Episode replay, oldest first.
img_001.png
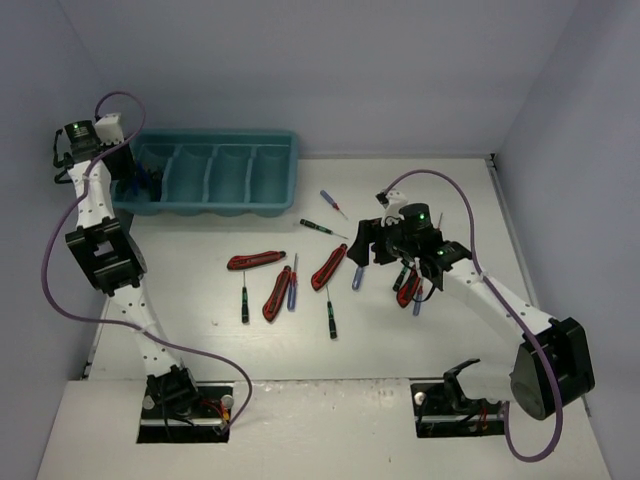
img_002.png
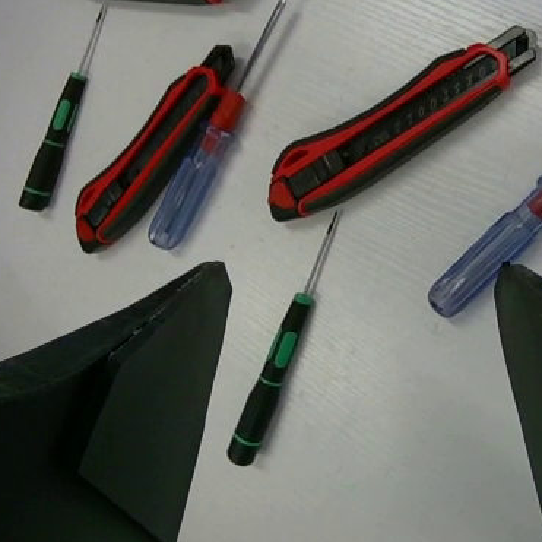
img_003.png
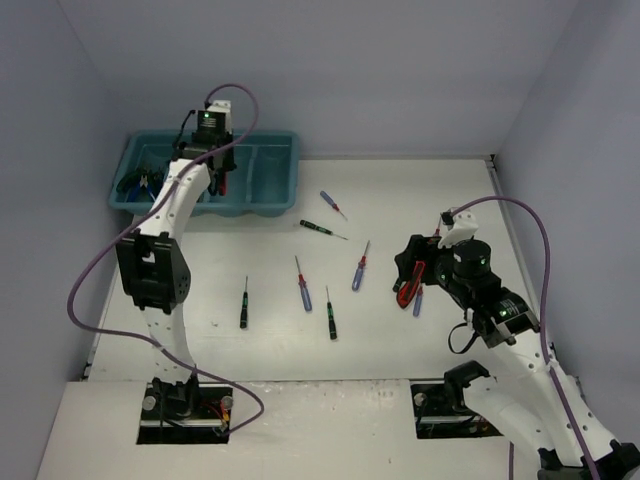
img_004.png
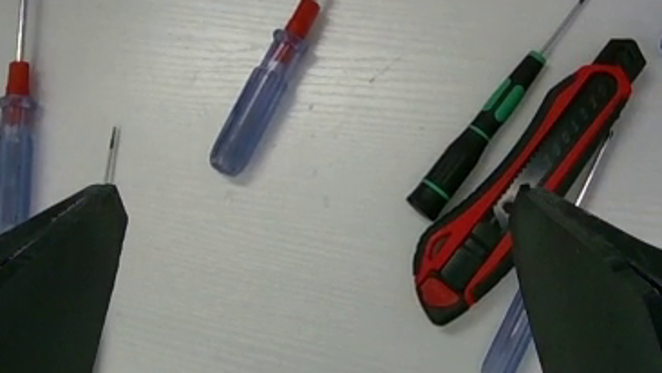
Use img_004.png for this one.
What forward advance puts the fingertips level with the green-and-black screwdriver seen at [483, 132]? The green-and-black screwdriver seen at [483, 132]: 13.2 cm.
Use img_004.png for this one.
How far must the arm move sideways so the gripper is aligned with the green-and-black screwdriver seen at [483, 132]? I'd say 8.1 cm right.
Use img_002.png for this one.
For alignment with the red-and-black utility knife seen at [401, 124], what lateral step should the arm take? Should be 2.0 cm right.
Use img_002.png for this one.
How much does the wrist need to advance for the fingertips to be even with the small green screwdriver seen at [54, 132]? Approximately 19.9 cm.
